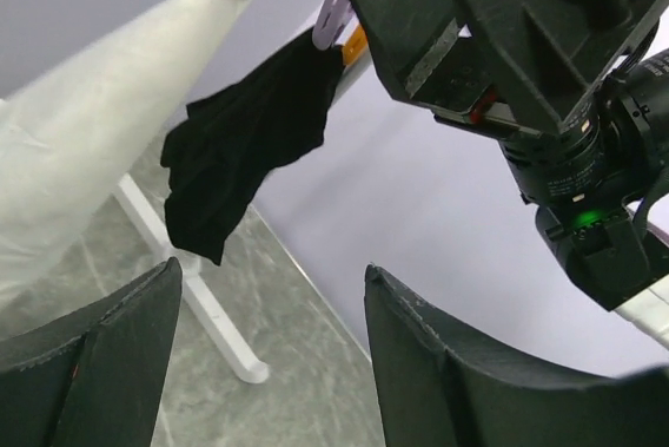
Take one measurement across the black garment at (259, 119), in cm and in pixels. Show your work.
Actual size: about 17.8 cm
Edge pixels: (167, 227), (318, 50)
Size in pixels = sqrt((318 - 167)^2 + (227 - 50)^2) = 233 px
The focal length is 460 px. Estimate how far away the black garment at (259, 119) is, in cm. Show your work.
Depth = focal length * actual size / size in pixels = 460 * 17.8 / 233 = 35.1 cm
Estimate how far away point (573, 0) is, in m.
0.187
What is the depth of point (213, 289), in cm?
65.0
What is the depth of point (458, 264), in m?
0.792
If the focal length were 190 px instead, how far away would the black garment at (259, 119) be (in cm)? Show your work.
Depth = focal length * actual size / size in pixels = 190 * 17.8 / 233 = 14.5 cm
